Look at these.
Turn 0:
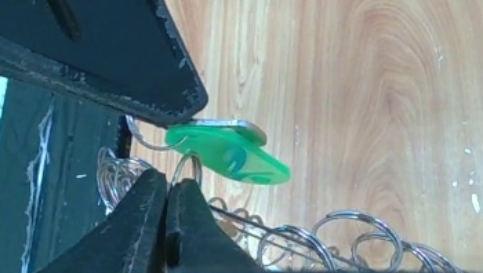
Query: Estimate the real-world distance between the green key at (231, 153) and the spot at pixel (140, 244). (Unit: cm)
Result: 6.4 centimetres
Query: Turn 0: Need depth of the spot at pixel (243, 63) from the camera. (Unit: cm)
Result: 38.4 centimetres
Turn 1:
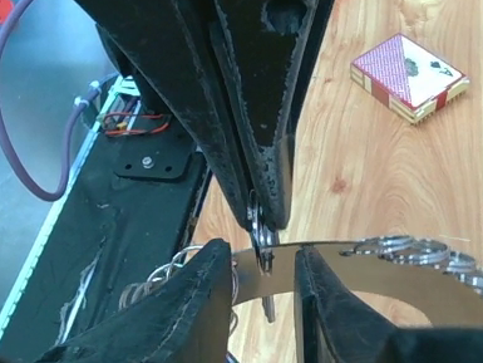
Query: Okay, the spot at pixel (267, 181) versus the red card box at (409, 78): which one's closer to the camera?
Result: the spot at pixel (267, 181)
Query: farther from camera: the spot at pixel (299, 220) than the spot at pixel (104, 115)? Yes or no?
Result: no
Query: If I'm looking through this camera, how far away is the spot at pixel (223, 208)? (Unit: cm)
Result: 47.1 centimetres
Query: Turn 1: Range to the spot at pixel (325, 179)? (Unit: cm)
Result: 46.8 centimetres
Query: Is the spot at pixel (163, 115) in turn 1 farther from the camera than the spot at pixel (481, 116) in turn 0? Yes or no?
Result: yes
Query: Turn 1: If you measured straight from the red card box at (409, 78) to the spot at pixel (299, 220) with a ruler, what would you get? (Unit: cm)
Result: 17.3 centimetres
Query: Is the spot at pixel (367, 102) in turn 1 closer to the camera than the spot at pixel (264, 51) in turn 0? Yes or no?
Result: no
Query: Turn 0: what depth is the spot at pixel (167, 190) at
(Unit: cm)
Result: 13.7 centimetres
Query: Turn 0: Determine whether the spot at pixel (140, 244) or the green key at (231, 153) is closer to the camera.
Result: the spot at pixel (140, 244)
